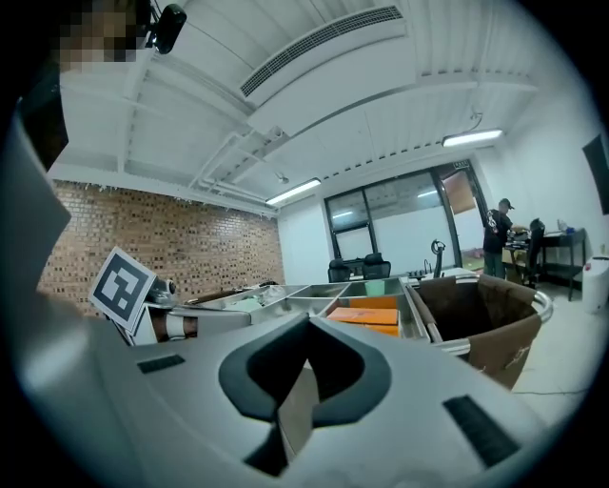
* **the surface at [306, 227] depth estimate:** 3.45 m
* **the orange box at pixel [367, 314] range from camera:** 0.26 m
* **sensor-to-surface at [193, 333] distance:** 0.12 m
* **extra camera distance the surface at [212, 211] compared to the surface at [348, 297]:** 2.02 m
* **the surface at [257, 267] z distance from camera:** 3.08 m
